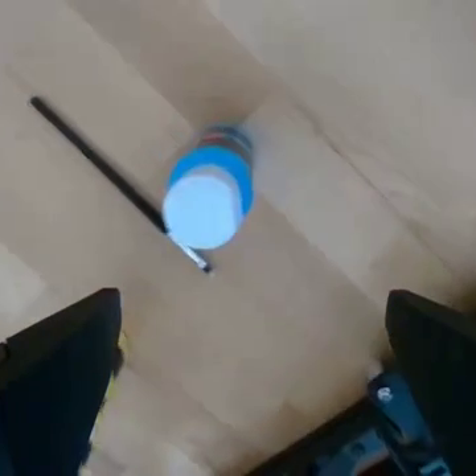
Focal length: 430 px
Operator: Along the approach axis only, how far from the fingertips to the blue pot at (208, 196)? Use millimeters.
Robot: 45 millimeters.
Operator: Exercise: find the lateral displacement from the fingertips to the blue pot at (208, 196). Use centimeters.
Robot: 1.4 centimeters to the left.
